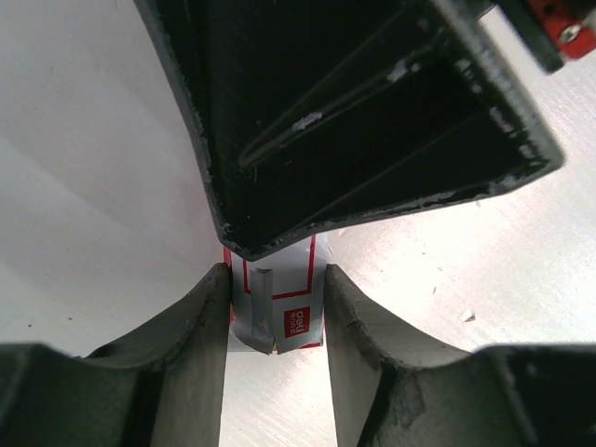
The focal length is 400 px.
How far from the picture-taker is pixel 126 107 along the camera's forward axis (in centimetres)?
13.9

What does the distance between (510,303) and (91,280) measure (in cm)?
16.3

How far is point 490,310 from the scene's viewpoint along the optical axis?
0.16 meters

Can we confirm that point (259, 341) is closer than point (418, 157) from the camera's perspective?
No

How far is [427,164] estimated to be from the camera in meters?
0.07

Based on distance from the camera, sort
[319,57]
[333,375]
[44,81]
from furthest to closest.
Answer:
[44,81], [333,375], [319,57]

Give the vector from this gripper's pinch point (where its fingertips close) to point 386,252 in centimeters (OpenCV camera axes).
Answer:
(4.1, -0.7, 0.5)

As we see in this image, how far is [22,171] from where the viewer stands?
141 millimetres

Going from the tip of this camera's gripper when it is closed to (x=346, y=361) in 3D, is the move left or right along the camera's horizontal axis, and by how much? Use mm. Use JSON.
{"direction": "right", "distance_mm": 19}

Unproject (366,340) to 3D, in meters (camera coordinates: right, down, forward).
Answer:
(0.013, 0.023, 0.079)

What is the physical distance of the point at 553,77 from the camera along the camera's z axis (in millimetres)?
145

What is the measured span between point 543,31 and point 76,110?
0.14 m

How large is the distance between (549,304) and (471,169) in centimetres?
12.9

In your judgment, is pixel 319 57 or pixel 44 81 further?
pixel 44 81

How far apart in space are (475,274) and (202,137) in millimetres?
122

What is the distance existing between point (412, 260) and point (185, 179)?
0.09 metres

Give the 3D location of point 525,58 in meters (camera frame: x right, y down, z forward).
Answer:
(0.080, -0.058, 0.144)

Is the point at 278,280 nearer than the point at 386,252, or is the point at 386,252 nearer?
the point at 278,280

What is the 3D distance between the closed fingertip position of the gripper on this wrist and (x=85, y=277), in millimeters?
73

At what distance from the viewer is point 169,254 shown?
0.15 m

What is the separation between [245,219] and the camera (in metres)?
0.10

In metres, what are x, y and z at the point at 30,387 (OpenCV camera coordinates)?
(-0.023, 0.014, 0.033)

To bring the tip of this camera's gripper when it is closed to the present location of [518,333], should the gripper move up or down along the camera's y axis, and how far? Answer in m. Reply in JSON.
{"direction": "down", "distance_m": 0.026}

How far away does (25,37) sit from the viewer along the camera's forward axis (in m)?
0.13

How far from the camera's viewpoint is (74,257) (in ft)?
0.48

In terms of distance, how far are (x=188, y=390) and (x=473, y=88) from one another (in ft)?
0.23

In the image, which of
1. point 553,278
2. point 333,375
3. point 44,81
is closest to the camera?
point 333,375
